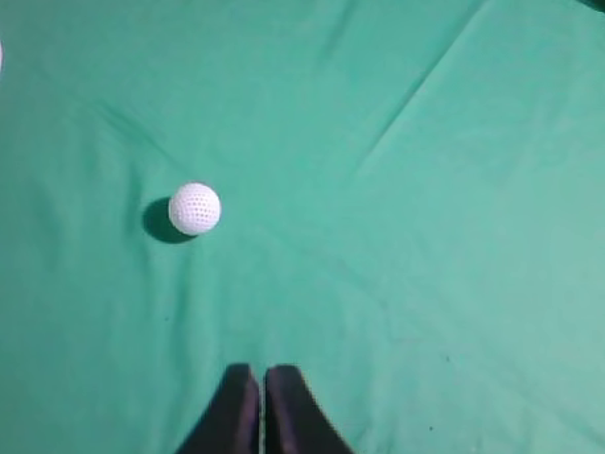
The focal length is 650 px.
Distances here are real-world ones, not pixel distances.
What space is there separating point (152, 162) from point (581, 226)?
35.2cm

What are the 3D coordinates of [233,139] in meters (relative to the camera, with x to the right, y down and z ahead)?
(-0.060, -0.075, 0.553)

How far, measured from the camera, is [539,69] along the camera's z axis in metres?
0.597

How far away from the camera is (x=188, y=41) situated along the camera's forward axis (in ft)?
1.950

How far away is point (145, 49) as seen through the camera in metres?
0.588

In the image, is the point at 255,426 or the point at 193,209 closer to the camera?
the point at 255,426

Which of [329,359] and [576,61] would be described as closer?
[329,359]

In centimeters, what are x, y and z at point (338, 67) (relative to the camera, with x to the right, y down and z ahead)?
(3.3, -14.4, 58.8)

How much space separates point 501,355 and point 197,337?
0.224m

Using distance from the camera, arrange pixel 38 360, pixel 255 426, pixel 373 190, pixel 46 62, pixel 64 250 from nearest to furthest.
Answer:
pixel 255 426 → pixel 38 360 → pixel 64 250 → pixel 373 190 → pixel 46 62

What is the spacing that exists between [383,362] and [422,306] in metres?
0.053

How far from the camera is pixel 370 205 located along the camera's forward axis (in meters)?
0.533

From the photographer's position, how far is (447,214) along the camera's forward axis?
21.00 inches

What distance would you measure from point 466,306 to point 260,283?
6.20 inches

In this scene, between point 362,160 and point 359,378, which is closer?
point 359,378

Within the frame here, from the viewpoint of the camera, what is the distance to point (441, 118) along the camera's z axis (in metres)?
0.571

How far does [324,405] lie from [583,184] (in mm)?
282

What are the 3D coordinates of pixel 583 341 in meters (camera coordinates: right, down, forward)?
(0.206, 0.084, 0.496)

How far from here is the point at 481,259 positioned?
51.9 cm

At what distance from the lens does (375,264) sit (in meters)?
0.512

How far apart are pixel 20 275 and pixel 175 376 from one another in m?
0.147

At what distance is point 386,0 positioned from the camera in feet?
2.043

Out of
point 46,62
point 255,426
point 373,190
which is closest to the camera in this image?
point 255,426
